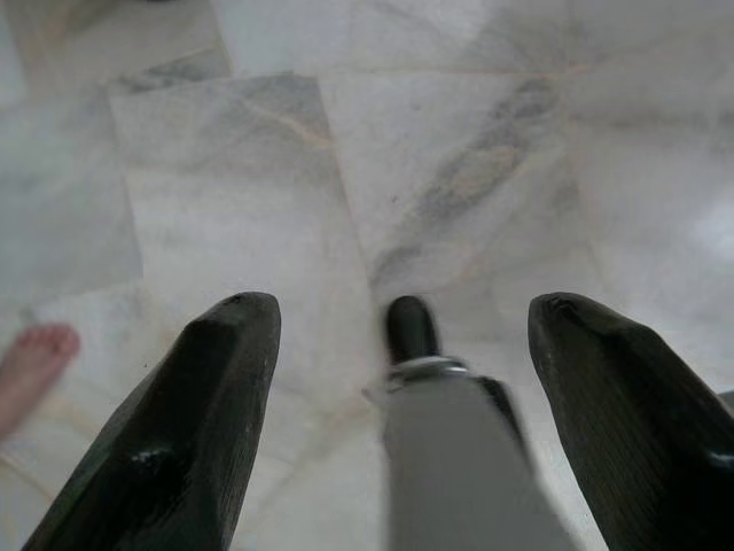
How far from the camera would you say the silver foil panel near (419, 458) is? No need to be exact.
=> I can't tell, because I don't see any silver foil panel.
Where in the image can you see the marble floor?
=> (459, 149)
